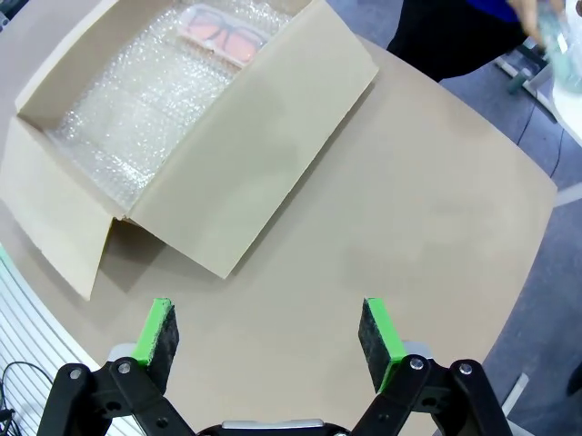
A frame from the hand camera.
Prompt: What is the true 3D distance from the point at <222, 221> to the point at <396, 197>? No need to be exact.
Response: 21 cm

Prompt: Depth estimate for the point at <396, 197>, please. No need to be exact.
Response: 39 cm

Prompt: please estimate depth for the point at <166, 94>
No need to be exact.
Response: 40 cm

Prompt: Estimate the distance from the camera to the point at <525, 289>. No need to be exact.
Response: 120 cm

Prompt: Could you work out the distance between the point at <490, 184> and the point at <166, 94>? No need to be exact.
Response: 46 cm

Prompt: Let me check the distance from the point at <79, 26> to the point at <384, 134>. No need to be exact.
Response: 48 cm

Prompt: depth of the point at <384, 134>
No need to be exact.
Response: 40 cm

